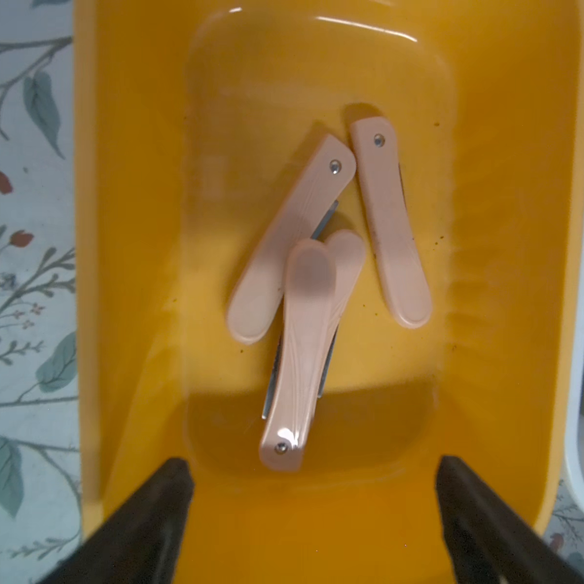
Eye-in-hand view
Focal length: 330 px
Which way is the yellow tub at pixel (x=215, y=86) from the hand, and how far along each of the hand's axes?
4.5 centimetres left, then 9.8 centimetres up, then 9.9 centimetres forward.
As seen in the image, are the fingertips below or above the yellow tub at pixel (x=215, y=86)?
Below.
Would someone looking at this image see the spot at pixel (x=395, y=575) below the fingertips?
Yes.
